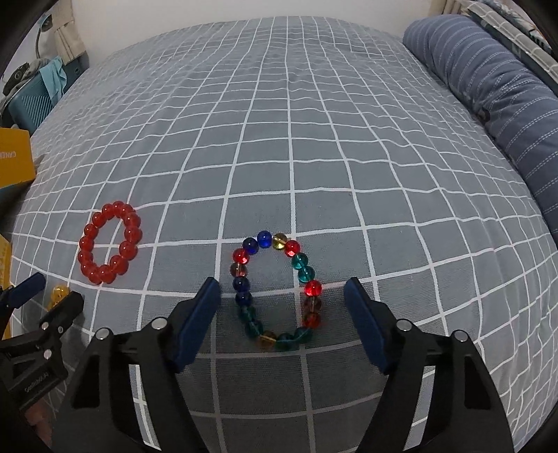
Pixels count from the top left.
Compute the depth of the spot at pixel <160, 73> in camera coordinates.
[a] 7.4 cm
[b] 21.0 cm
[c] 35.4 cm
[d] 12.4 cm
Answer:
c
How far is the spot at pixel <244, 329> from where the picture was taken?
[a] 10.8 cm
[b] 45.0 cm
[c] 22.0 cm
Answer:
a
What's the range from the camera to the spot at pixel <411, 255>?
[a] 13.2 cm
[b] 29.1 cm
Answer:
a
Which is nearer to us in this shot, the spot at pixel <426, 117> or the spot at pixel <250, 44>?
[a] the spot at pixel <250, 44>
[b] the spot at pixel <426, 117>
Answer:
b
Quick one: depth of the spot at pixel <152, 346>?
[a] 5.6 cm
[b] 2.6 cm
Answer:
a
